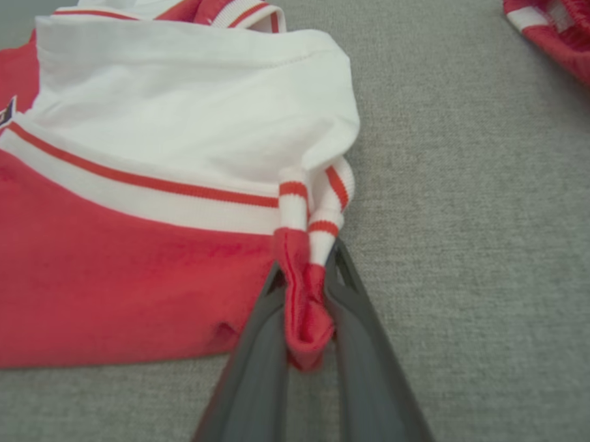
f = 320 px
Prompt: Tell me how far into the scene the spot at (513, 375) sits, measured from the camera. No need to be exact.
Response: 8 centimetres

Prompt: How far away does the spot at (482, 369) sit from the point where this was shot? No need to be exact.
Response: 8 centimetres

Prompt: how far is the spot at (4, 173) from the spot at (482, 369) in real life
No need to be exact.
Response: 19 centimetres

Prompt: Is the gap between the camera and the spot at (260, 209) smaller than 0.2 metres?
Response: Yes

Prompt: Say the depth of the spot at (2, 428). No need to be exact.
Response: 9 centimetres

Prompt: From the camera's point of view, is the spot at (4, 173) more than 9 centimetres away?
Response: Yes

